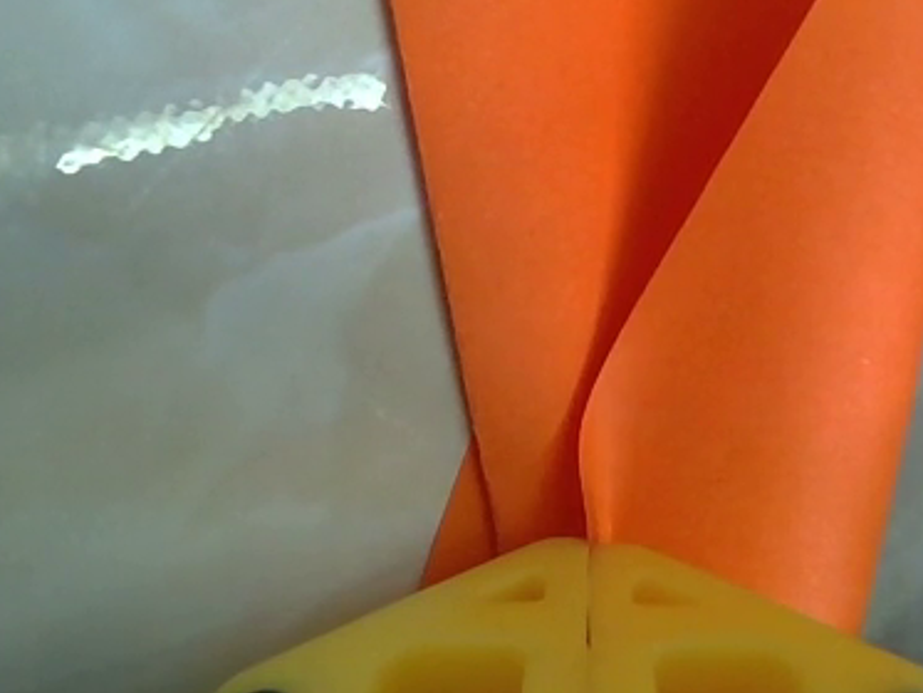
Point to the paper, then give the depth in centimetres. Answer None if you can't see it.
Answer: (721,179), 8.8 cm
